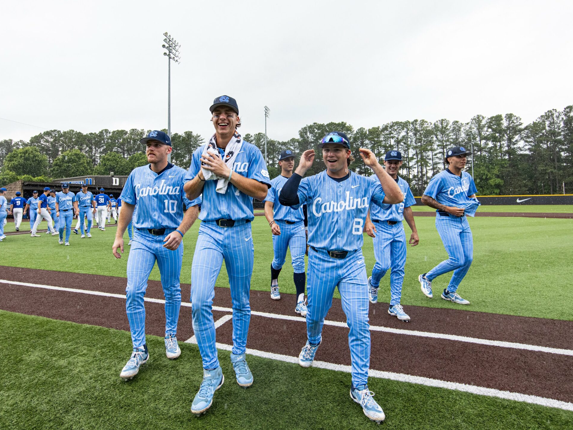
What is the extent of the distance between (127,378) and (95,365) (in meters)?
0.54

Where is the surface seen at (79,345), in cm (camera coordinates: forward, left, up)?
(354, 236, -149)

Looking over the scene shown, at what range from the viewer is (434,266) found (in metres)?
8.44

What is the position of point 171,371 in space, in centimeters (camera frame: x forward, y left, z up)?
(310, 113, -152)

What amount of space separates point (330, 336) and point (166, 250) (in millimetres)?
2211

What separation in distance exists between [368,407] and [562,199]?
45483 mm

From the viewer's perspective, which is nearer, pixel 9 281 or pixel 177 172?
pixel 177 172

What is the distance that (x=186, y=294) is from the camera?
5637 millimetres

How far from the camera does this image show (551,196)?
3796 cm

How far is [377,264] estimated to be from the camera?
5.09 m

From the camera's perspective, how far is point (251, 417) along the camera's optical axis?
2.46 m

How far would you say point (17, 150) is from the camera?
68.7 meters

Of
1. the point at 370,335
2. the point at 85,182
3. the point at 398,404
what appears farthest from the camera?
the point at 85,182

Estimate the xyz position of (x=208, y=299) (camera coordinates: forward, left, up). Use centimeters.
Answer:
(266, 65, -70)

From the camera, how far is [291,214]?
5.04 metres

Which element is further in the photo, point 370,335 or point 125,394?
point 370,335

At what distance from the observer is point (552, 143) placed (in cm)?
6628

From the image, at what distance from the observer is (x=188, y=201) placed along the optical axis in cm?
314

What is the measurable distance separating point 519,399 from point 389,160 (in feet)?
10.9

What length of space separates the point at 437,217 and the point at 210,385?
4.58m

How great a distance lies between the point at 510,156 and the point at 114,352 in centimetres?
8075

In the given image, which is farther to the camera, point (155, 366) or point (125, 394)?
point (155, 366)

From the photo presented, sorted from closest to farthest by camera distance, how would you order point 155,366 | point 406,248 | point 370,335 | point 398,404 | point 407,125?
1. point 398,404
2. point 155,366
3. point 370,335
4. point 406,248
5. point 407,125
